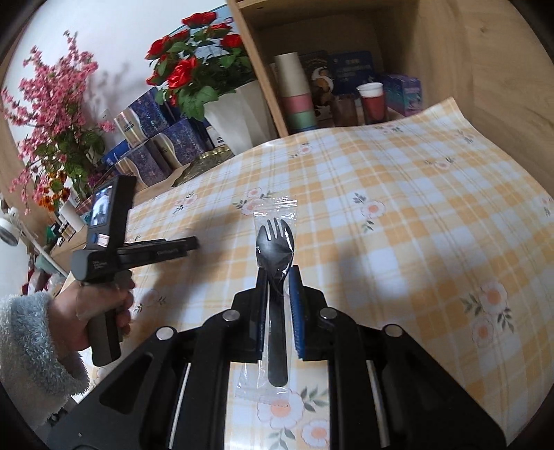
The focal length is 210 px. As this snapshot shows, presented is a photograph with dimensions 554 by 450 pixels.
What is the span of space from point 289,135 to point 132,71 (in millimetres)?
803

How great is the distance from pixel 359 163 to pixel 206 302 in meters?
0.30

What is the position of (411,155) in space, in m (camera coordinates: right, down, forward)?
(0.230, -0.114, 0.300)

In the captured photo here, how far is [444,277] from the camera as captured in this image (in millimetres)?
151

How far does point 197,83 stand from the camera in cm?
35.0

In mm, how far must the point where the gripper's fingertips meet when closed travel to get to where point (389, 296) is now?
108

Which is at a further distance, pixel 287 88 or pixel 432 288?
pixel 287 88

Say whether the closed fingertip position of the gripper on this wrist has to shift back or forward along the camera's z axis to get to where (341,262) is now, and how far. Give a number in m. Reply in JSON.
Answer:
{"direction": "forward", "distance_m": 0.079}

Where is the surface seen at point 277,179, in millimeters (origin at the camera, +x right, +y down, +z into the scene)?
(0, -74, 367)

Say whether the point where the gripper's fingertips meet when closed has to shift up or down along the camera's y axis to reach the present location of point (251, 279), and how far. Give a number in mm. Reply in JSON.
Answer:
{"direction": "down", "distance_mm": 27}

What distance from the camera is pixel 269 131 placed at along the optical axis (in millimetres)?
504

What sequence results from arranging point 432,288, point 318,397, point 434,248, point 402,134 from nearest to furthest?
point 318,397, point 432,288, point 434,248, point 402,134

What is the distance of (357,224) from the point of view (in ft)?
0.78

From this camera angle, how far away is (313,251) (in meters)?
0.23

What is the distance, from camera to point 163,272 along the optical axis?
0.935 feet

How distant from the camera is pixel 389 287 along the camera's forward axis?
16.9cm

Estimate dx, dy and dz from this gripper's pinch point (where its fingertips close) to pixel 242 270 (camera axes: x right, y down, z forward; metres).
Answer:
(-0.042, 0.020, 0.113)

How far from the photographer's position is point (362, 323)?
15.6 cm

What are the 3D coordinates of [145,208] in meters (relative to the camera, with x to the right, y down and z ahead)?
(-0.357, -0.036, 0.499)

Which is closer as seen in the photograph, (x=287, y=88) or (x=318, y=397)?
(x=318, y=397)

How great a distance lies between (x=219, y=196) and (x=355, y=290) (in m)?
0.30

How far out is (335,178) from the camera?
0.31 meters

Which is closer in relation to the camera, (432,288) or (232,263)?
(432,288)

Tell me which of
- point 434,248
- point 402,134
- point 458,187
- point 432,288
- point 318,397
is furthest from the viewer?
point 402,134

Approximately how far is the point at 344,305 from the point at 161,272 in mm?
263

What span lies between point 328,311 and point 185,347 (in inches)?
2.16

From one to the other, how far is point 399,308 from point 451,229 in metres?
0.12
